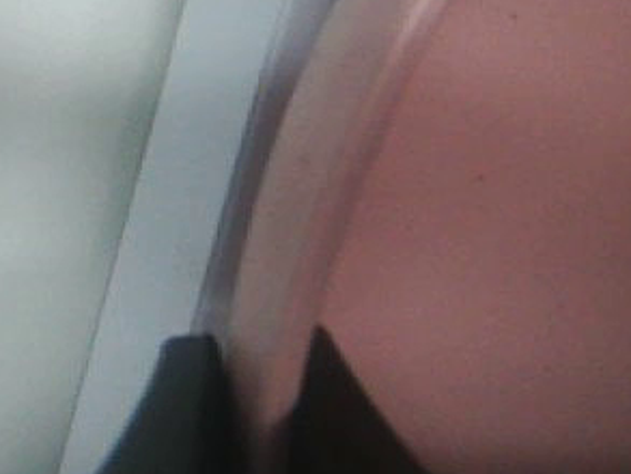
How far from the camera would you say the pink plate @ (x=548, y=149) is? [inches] 5.0in
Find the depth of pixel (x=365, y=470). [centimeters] 9.0cm
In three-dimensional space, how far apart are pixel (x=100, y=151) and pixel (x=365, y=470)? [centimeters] 10.8cm
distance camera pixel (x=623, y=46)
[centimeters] 12.6cm
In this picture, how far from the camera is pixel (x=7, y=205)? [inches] 7.0in
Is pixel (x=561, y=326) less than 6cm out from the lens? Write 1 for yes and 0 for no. 0
